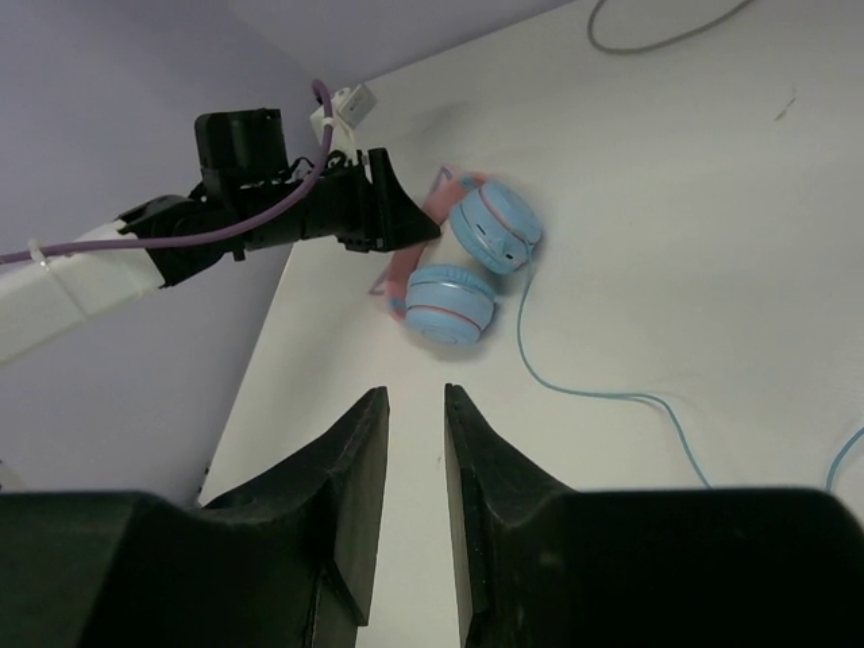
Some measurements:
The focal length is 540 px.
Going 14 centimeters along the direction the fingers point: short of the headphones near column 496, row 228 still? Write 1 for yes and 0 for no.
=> 1
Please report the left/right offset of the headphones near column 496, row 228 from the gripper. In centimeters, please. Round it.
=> Close to 6 centimeters to the right.
